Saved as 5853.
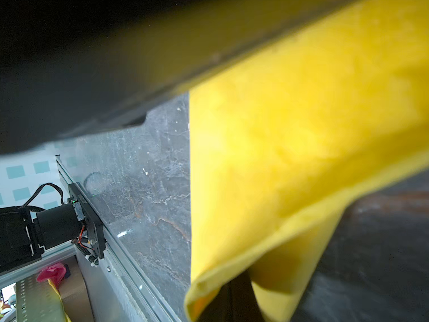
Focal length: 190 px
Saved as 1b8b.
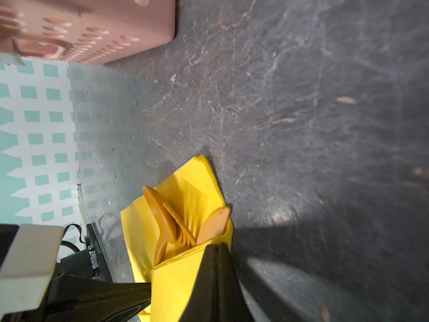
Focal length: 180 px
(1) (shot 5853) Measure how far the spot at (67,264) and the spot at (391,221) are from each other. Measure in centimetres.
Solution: 86.1
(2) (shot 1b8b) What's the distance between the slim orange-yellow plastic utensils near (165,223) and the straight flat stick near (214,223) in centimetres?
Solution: 4.1
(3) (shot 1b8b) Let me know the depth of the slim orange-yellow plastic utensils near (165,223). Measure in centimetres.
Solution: 12.1
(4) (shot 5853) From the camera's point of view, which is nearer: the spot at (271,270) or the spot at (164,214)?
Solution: spot at (271,270)
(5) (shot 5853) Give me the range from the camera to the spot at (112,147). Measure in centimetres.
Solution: 21.2
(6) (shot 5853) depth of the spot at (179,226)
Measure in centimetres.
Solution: 13.8
